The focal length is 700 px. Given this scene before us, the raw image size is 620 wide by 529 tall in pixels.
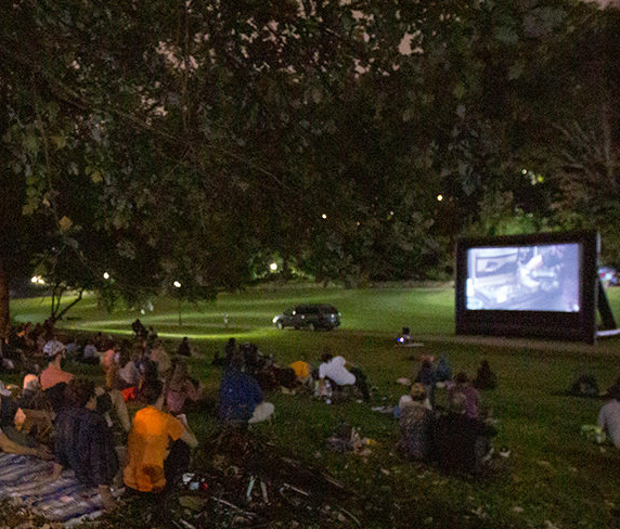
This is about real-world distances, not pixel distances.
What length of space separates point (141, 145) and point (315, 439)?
4.44 m

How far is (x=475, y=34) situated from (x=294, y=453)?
5.14 metres

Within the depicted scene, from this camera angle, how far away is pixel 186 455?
634 centimetres

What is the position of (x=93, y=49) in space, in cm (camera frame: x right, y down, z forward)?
(-220, -220, 741)

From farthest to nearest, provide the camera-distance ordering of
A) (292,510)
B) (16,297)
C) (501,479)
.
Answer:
(16,297), (501,479), (292,510)

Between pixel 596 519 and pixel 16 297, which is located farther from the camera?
pixel 16 297

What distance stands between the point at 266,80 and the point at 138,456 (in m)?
3.77

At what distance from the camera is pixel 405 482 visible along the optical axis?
753cm

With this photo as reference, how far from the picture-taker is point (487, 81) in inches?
600

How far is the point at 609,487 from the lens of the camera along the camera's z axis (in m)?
7.58

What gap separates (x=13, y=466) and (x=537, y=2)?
23.7 feet

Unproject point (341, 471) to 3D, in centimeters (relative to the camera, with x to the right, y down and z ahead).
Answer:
(37, 240, 800)

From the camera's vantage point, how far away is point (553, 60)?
82.8 feet

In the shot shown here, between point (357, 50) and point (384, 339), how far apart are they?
26.8 meters

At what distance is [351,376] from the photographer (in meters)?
13.8

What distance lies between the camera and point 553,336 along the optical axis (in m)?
29.8

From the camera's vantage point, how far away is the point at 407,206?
734 cm

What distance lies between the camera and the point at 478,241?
31.7m

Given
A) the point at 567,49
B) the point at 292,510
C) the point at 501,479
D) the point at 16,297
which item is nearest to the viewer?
the point at 292,510

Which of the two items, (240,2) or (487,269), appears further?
(487,269)

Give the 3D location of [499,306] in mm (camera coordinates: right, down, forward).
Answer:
(8762, 1928, 31667)

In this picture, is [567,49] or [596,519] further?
[567,49]

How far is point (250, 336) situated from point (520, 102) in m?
20.7
